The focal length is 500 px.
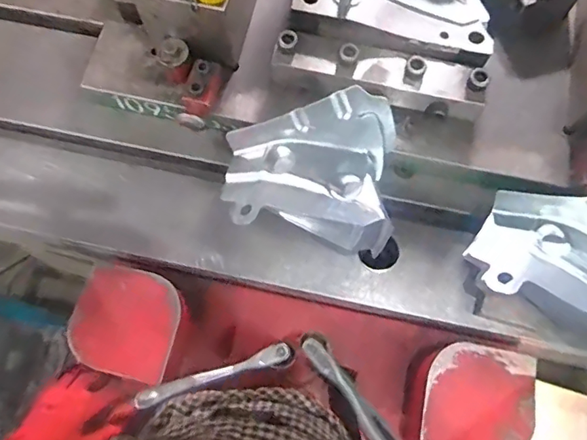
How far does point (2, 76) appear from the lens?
68.6cm

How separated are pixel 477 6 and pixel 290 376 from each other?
0.503m

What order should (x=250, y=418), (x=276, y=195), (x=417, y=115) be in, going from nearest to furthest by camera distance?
(x=250, y=418) < (x=276, y=195) < (x=417, y=115)

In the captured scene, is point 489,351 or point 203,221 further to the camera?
point 203,221

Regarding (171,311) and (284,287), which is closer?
(171,311)

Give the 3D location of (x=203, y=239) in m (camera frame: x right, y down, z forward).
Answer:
(-0.115, 0.025, 0.639)

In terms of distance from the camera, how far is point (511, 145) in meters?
0.622

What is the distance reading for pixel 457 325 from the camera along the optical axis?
23.48 inches

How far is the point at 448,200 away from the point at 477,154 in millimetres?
69

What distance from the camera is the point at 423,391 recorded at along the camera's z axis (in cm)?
55.7

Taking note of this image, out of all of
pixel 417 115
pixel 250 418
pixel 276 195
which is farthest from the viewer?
pixel 417 115

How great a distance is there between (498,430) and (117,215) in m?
0.500

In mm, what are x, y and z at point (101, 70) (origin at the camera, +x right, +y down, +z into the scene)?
(-245, -190, 637)

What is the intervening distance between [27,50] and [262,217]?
0.407 metres

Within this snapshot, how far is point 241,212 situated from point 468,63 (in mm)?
322

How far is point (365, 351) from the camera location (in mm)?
651

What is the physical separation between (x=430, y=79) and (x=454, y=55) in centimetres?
4.5

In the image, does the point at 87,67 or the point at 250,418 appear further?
the point at 87,67

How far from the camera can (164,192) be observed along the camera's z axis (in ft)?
2.046

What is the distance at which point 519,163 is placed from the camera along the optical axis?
61.4 cm

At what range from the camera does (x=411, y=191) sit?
629 millimetres

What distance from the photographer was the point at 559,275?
0.538 meters

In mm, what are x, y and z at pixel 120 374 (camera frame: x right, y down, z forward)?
(-187, 168, 543)
